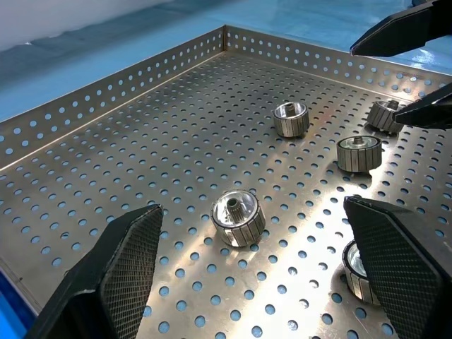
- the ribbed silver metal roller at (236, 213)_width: 36 millimetres
